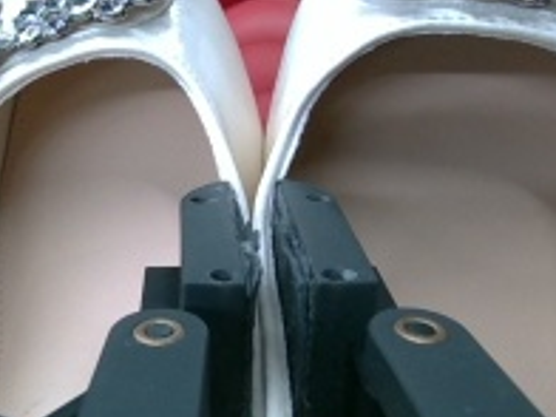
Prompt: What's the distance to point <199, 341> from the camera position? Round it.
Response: About 3 inches.

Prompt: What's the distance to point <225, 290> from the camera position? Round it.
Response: About 3 inches.

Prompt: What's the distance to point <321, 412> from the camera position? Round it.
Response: About 3 inches.

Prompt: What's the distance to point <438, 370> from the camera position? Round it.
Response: About 3 inches.

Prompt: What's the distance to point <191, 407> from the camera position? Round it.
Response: About 2 inches.

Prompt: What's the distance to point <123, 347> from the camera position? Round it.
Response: About 3 inches.

